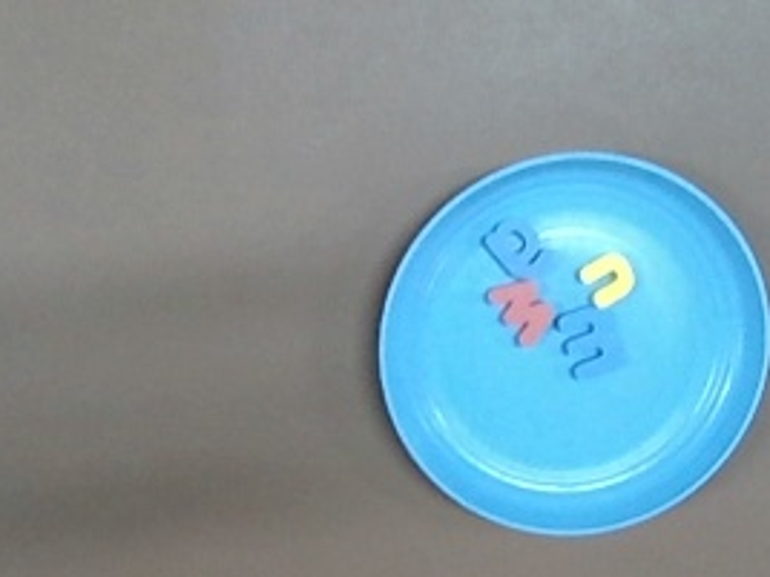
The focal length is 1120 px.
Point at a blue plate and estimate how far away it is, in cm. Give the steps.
Pixel: (573, 328)
Opposite edges: (380, 343), (768, 343)
Span in the image = 768 - 380 = 388 px
True span ~ 19.6 cm
Distance from the camera = focal length * true span / span in the image = 1120 * 19.6 / 388 = 56.6 cm
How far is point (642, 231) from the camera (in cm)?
56.1
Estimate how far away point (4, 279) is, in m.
0.576
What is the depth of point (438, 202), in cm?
56.5
